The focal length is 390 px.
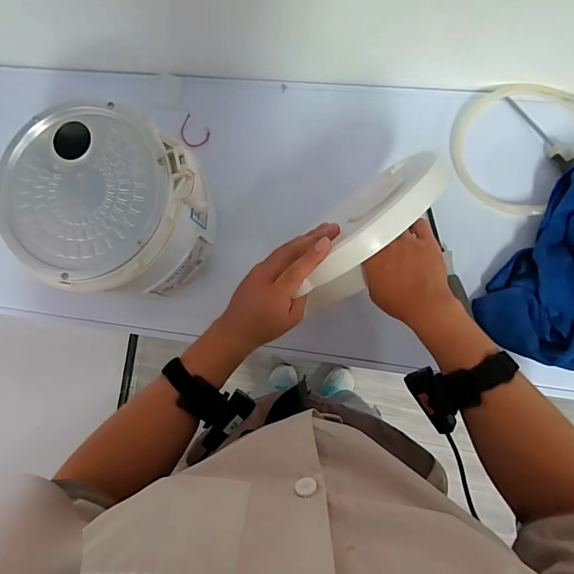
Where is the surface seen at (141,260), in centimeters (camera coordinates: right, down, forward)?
(-14.7, -2.6, 38.8)

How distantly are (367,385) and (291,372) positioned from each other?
0.938ft

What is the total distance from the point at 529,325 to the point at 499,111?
0.30m

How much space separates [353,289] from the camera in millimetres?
508

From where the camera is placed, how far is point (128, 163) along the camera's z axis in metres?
0.40

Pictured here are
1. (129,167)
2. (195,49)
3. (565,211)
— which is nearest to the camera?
(129,167)

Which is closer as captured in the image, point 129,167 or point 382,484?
point 382,484

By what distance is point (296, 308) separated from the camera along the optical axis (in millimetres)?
429

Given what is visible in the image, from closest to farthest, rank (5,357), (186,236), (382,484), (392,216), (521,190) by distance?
(382,484)
(392,216)
(186,236)
(521,190)
(5,357)

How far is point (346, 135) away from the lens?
579mm

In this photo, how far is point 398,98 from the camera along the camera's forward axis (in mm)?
585

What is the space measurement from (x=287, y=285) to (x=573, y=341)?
35.4cm

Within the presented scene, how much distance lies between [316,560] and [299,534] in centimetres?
2.2

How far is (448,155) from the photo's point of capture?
566 millimetres

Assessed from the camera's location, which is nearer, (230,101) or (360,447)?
(360,447)

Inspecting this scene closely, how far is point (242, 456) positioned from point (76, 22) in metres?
0.71

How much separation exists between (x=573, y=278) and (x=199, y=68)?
2.044 feet

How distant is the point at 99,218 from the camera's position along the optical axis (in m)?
0.39

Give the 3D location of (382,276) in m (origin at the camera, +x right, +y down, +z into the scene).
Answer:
(0.107, -0.012, 0.458)

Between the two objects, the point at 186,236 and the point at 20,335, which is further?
the point at 20,335

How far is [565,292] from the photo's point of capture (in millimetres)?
486

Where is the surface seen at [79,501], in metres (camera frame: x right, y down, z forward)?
(-0.166, 0.171, 0.302)

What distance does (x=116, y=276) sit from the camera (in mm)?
384
